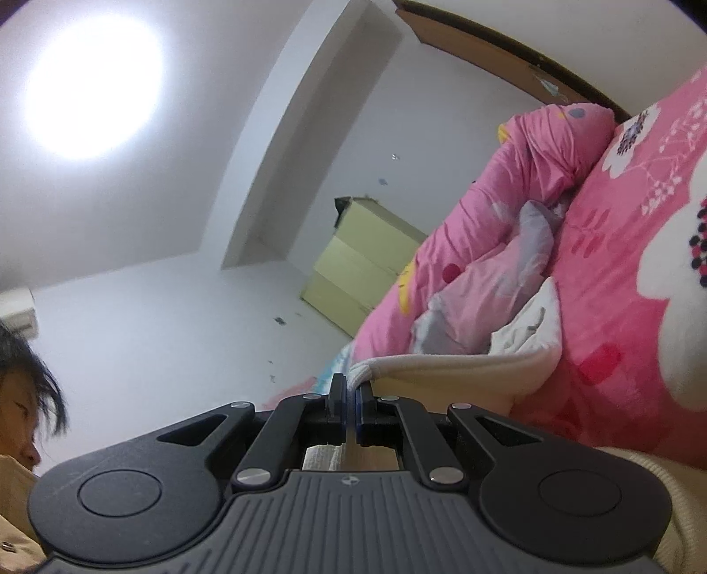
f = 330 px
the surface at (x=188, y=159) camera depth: 2.16 meters
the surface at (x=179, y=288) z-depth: 2.36 meters
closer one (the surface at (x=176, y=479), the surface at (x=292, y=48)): the surface at (x=176, y=479)
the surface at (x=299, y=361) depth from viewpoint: 2.41 meters
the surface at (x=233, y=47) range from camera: 1.72 meters
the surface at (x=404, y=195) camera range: 2.86 meters
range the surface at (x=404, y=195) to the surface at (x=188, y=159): 1.89 meters
